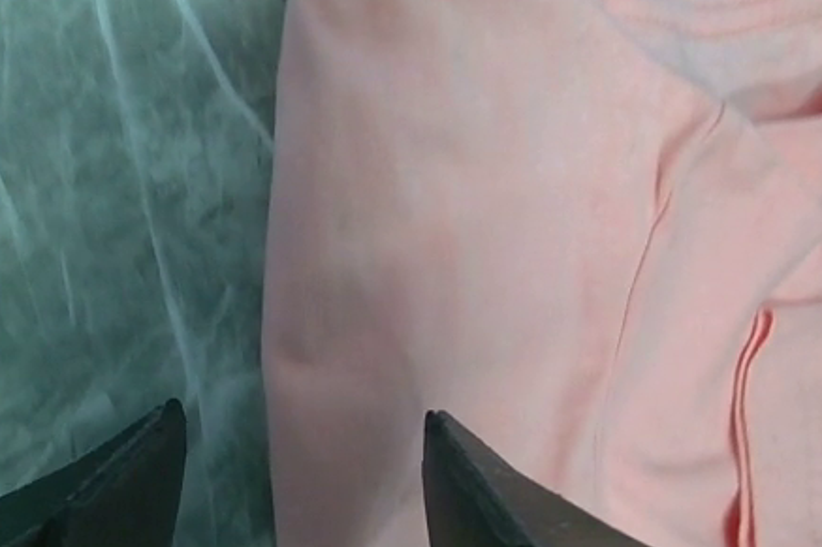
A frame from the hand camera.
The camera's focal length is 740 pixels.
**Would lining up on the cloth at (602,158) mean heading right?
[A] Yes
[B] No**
[A]

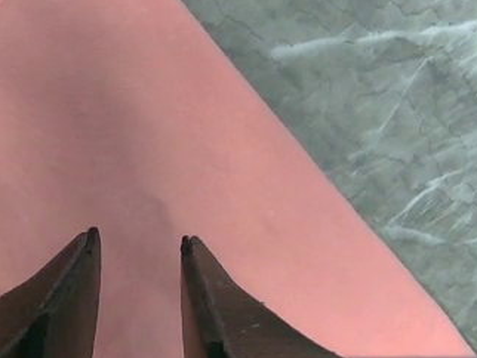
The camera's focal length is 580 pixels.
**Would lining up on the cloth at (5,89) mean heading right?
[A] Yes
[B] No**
[B]

